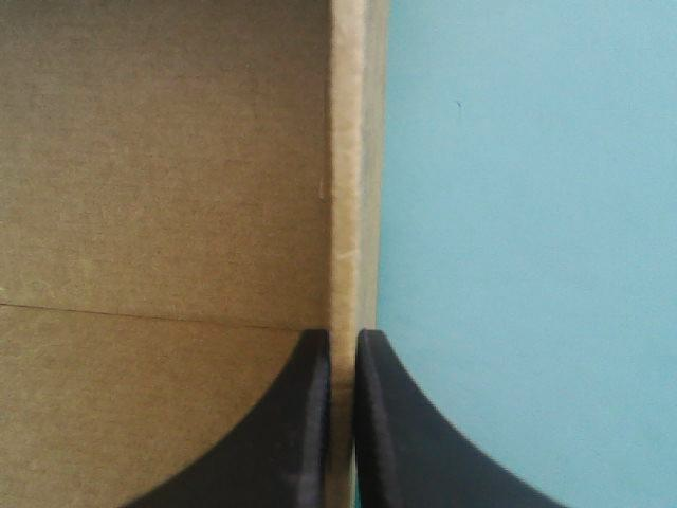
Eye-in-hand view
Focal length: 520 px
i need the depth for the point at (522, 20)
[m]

It's 0.317 m away.

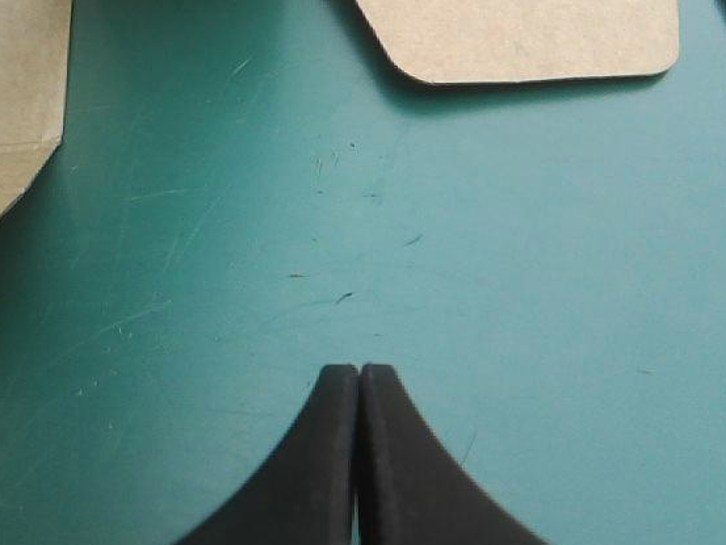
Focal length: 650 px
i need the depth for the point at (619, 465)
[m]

It's 0.211 m away.

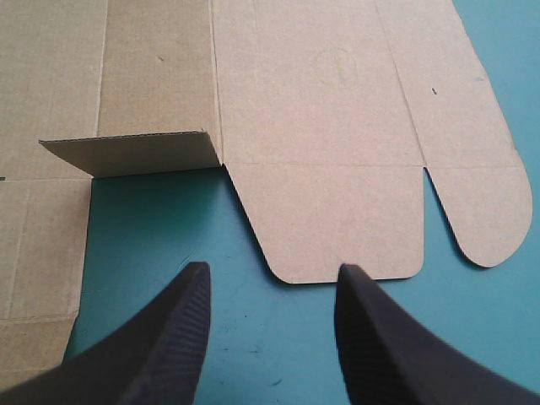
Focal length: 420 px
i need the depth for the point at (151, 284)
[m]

It's 0.296 m away.

